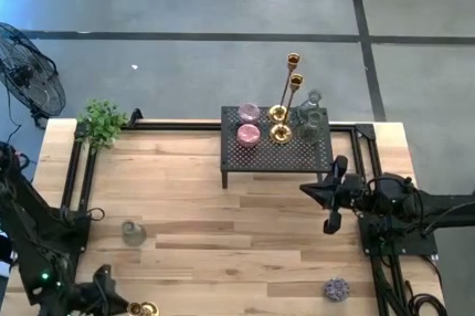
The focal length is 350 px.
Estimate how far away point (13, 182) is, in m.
0.705
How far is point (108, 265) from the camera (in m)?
0.866
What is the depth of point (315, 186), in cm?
84.1
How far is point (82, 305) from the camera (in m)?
0.779
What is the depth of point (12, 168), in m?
0.698
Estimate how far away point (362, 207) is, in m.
0.815
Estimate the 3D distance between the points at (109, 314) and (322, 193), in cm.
56.1
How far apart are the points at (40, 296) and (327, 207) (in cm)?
65.8
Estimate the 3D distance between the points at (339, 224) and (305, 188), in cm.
11.6
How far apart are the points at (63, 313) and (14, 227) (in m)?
0.196
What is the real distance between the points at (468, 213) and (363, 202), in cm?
23.6
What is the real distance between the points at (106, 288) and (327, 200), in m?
0.533
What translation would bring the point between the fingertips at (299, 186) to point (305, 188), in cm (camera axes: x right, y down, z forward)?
1.1, 0.5, -1.0
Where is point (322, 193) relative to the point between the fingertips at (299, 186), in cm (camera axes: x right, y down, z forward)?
4.6, 1.8, -2.4
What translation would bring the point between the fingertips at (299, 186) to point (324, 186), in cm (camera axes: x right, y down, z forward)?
5.4, 0.0, -1.7
